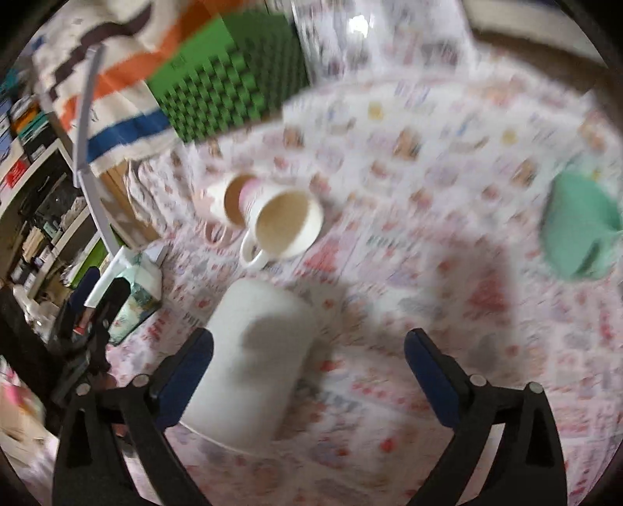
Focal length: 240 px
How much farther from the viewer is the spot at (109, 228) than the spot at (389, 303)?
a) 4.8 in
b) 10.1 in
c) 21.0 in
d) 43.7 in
a)
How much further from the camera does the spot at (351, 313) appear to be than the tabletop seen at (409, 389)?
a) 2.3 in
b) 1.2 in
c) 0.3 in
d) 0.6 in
a)
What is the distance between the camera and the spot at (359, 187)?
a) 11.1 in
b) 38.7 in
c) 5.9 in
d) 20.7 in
a)
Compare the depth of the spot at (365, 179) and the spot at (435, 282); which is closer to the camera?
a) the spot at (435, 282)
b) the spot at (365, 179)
a)
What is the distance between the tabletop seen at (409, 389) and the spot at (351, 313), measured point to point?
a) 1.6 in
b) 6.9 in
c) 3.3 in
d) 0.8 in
c)
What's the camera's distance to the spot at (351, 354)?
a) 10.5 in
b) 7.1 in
b)
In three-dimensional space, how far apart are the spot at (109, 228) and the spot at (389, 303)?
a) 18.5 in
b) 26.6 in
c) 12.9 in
a)
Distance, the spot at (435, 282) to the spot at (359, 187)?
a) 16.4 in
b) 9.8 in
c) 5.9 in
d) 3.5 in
c)
